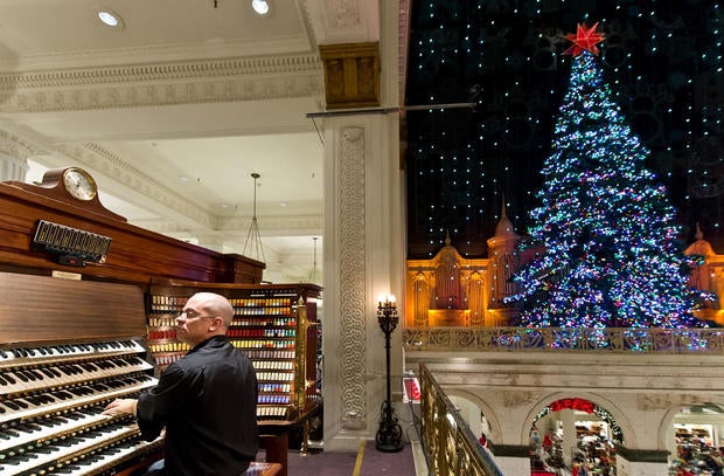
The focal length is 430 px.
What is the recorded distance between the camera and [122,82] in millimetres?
6977

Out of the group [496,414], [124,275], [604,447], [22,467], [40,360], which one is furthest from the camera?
[604,447]

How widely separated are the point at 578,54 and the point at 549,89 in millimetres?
1028

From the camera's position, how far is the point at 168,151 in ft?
31.9

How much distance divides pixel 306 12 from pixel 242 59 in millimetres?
1590

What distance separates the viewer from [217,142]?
9164mm

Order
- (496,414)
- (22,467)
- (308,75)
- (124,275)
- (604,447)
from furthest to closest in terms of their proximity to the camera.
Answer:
(604,447), (496,414), (308,75), (124,275), (22,467)

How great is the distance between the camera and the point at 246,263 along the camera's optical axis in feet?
19.6

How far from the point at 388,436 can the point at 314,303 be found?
1957 mm

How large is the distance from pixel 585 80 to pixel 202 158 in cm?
942

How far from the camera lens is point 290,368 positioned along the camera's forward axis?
475 cm

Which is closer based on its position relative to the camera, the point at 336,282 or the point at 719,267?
the point at 336,282

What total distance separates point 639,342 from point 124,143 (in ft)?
39.1

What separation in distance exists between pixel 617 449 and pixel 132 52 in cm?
1307

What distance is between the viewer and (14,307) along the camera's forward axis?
231 cm

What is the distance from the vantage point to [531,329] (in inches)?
374

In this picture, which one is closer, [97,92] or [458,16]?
[97,92]

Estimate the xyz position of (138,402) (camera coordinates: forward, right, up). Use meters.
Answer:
(2.10, -1.10, -0.81)

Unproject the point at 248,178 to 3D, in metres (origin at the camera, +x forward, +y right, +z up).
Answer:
(11.39, -3.04, 1.59)

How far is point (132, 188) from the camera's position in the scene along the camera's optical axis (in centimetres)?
1023

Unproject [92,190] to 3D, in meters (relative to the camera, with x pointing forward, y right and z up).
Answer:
(3.17, -2.00, 0.36)

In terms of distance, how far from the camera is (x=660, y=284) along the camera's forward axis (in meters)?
9.30

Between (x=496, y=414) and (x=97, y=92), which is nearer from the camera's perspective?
(x=97, y=92)
